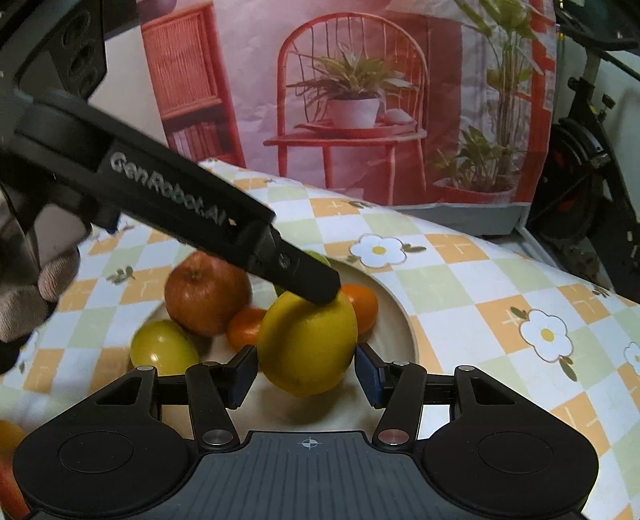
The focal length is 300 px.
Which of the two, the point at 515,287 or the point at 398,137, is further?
the point at 398,137

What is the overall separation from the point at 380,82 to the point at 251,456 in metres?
0.837

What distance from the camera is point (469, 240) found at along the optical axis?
0.292 meters

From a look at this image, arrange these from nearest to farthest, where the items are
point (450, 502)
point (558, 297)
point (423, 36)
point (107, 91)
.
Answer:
point (450, 502) < point (558, 297) < point (423, 36) < point (107, 91)

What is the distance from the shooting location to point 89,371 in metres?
0.203

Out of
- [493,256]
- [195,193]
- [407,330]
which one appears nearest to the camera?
[195,193]

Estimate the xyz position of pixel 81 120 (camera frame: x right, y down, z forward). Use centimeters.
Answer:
(-5.3, -3.8, 4.8)

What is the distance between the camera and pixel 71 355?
218mm

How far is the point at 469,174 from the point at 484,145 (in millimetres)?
115

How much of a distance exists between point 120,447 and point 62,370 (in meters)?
0.255

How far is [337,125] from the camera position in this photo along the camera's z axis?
729 millimetres

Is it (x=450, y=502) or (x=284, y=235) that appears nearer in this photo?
(x=450, y=502)

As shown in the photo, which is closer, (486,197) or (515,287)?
(515,287)

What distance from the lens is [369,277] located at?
218 millimetres

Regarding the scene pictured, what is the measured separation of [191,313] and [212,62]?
2.338ft

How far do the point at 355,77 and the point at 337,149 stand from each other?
0.214 m

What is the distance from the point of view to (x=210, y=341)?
21.3 centimetres

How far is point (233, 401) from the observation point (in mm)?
97

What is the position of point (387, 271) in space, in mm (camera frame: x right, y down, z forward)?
(73, -8, 264)

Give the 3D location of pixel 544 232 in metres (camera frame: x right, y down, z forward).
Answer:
(0.954, -0.191, 0.907)

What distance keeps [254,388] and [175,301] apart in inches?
3.13

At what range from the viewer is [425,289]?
0.795 ft

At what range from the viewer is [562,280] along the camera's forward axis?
227 mm
